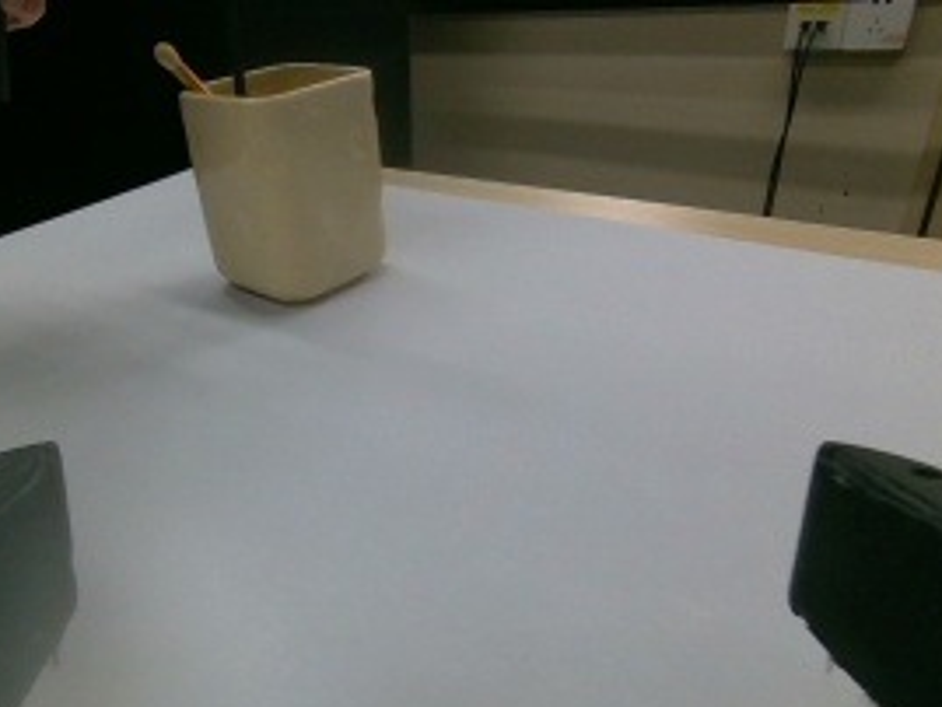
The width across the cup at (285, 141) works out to 9.8 centimetres.
